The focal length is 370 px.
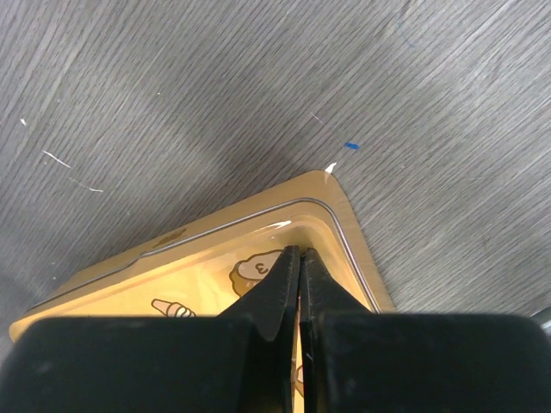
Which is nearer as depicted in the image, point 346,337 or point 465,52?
point 346,337

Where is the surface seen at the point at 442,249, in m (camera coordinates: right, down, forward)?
(0.096, 0.024, 0.206)

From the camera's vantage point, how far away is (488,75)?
0.550ft

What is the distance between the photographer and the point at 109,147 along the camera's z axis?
0.699 feet

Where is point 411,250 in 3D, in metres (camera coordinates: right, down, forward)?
(0.079, 0.026, 0.209)

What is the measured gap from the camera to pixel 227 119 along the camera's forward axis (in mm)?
196

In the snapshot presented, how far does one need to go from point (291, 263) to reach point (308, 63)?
105mm

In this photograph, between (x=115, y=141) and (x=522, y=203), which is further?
(x=115, y=141)

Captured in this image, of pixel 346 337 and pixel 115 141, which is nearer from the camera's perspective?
pixel 346 337

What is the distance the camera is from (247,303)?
0.295ft

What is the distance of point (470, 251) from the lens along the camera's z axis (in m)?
0.204

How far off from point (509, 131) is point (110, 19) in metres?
0.202

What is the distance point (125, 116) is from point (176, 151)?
0.031 m

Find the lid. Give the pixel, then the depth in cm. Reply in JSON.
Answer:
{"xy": [205, 268], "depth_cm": 17.1}

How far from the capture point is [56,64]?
19.9 centimetres

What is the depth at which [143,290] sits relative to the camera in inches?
7.25

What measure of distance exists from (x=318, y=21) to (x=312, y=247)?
0.342 ft

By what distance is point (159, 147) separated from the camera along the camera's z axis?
20.9cm
